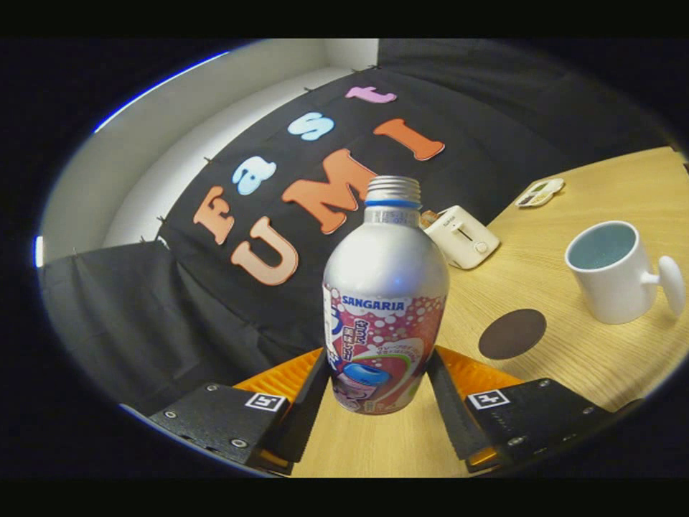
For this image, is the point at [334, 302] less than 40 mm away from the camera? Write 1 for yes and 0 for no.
0
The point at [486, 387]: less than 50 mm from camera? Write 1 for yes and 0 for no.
0
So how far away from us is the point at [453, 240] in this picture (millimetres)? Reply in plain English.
The camera is 475 mm from the point at [453, 240].
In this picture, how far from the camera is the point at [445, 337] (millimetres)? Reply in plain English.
The depth is 332 mm.
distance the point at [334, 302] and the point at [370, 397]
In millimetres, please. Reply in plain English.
Somewhere around 70 mm.
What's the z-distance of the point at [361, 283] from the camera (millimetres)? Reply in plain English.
I'd estimate 96 mm.
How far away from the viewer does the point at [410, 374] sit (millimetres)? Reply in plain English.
I'd say 109 mm.
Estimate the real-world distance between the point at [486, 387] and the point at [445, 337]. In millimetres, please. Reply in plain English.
285 mm or so.
